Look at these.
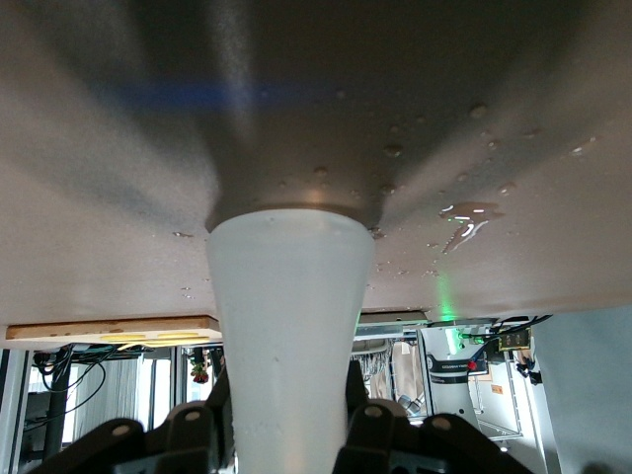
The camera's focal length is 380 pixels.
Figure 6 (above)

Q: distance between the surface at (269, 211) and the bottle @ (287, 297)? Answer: about 1.2in
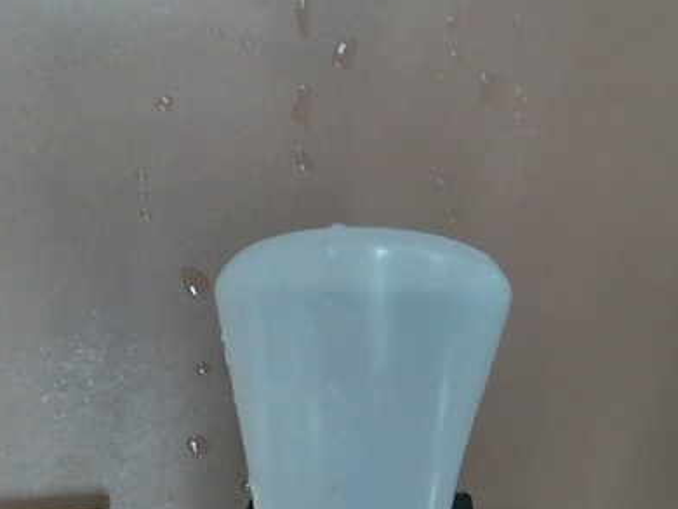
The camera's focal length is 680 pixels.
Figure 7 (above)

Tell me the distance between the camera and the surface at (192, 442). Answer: about 14.8in
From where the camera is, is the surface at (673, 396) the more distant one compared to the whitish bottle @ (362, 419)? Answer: yes
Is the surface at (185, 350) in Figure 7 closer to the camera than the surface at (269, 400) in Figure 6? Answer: no
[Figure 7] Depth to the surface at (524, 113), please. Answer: about 14.1in
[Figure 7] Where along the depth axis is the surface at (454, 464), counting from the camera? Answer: about 5.3in
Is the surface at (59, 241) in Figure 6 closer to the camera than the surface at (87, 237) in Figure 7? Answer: yes
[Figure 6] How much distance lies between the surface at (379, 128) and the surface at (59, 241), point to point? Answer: about 5.6in
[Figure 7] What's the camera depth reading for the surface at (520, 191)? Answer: about 14.7in
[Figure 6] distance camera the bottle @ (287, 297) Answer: about 5.0in
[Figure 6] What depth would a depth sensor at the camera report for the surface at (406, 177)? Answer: about 4.6in
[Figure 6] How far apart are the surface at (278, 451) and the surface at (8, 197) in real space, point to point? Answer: about 4.5in
